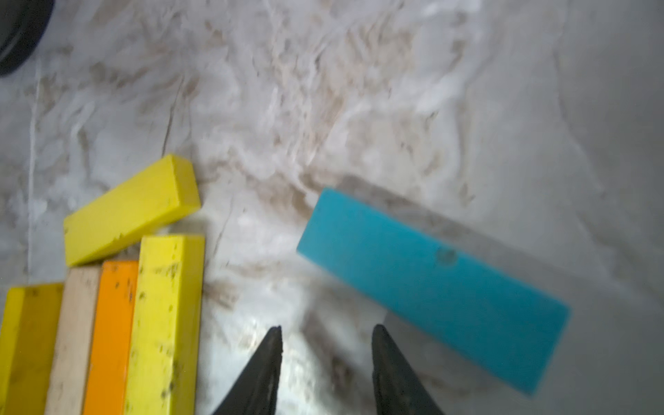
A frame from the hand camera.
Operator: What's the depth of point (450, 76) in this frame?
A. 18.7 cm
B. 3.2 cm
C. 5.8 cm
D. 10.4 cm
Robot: D
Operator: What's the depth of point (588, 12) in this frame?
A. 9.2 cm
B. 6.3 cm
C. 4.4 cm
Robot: A
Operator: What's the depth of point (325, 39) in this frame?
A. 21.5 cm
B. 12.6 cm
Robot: B
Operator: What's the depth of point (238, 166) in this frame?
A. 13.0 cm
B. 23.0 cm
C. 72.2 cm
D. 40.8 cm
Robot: A
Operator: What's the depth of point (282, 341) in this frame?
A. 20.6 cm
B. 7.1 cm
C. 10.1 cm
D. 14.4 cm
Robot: C
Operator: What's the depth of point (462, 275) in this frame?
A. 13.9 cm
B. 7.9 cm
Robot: B
